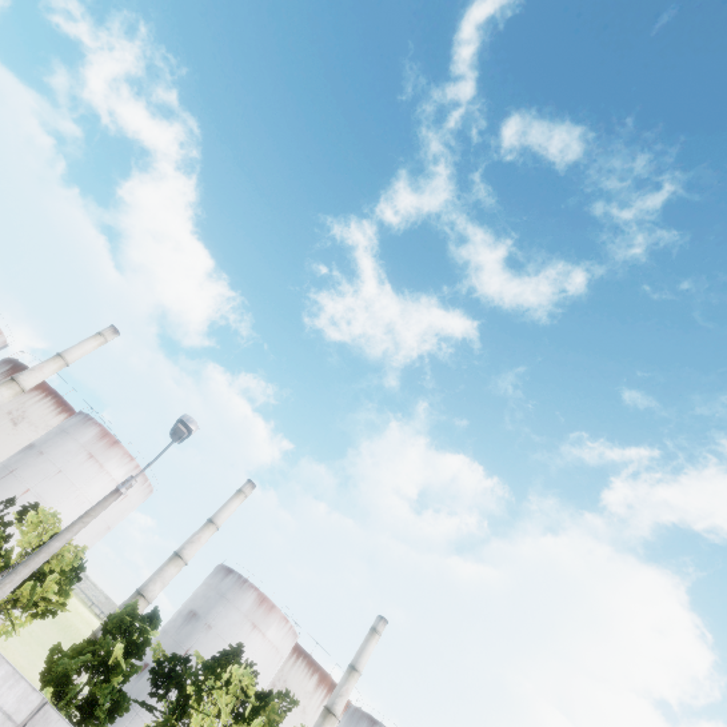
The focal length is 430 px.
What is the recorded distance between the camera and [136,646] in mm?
20422

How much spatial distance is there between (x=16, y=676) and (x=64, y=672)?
14.0 ft

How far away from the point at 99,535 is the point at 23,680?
34.8 meters

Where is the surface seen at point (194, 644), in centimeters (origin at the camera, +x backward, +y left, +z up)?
(-4294, 1750, -2884)

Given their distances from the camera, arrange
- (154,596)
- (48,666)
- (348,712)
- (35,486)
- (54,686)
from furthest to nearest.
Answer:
(348,712) > (154,596) > (35,486) > (48,666) > (54,686)

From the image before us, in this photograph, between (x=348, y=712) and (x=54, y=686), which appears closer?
(x=54, y=686)

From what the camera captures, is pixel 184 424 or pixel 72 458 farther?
pixel 72 458

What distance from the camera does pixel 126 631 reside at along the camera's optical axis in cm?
2086

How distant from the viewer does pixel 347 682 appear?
161 feet

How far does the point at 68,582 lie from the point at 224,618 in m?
30.8

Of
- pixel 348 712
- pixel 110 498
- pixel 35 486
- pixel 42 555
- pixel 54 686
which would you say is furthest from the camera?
pixel 348 712

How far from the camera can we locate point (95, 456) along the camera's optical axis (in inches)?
1717

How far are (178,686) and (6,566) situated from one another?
33.5ft

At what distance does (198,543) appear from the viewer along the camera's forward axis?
47.1 m

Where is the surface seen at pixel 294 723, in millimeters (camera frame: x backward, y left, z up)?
(-74925, 12595, -63660)

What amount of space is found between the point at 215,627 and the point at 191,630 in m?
2.50

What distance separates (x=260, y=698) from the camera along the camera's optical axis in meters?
20.7

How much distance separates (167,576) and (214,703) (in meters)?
27.3

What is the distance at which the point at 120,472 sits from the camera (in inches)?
1762

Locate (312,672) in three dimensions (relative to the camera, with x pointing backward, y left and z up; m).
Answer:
(-79.66, 9.88, -58.09)

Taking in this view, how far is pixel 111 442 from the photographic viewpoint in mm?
44921

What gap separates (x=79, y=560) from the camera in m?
19.3
